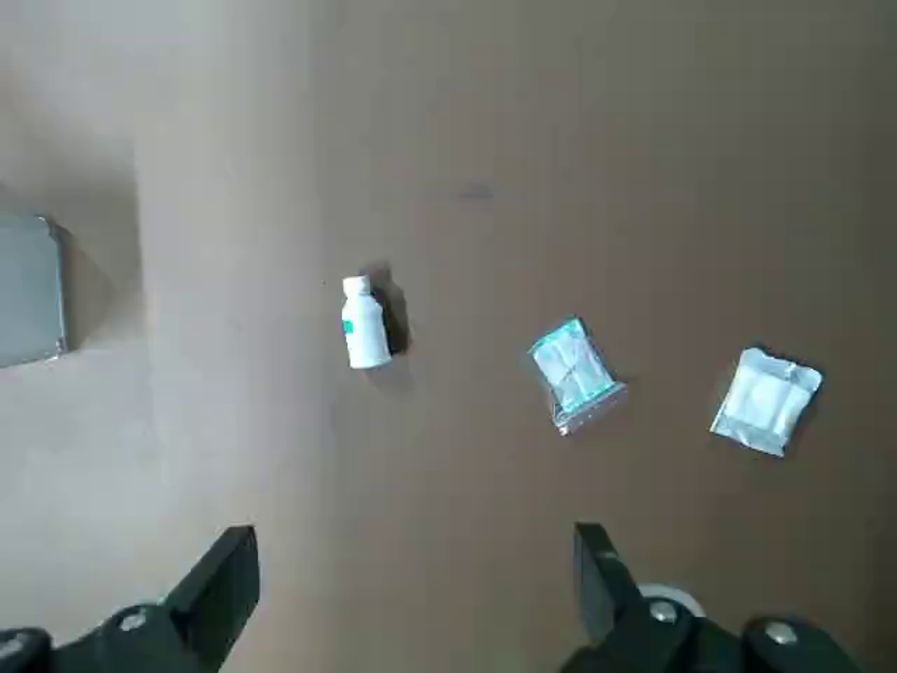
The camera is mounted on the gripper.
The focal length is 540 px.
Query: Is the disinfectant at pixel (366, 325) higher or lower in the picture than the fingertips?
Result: higher
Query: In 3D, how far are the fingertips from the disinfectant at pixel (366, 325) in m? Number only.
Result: 0.446
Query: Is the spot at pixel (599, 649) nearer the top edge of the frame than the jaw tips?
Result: no
